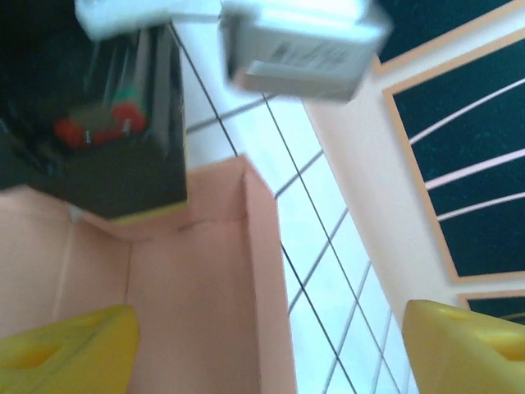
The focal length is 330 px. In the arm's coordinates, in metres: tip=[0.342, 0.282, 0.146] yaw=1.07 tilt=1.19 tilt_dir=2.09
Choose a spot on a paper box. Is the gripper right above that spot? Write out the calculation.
Paper box: at (189, 286)
Where the gripper would land: (65, 338)
Gap right in the image ≈ 0.040 m
Gap up in the image ≈ 0.027 m
Image right, in the arm's axes = (cos(yaw), sin(yaw)) = (cos(1.07), sin(1.07)) = (0.480, 0.877)
Image up, in the arm's axes = (-sin(yaw), cos(yaw)) = (-0.877, 0.480)
Move = gap right × image right + gap up × image up = 0.040 × (0.480, 0.877) + 0.027 × (-0.877, 0.480) = (-0.004, 0.048) m
Goal = tip + move = (0.342, 0.282) + (-0.004, 0.048) = (0.338, 0.330) m
Length of the move = √((-0.004)² + 0.048²) = 0.048 m
Lined up (within 0.02 m)? 0.048 ≥ 0.02, so no
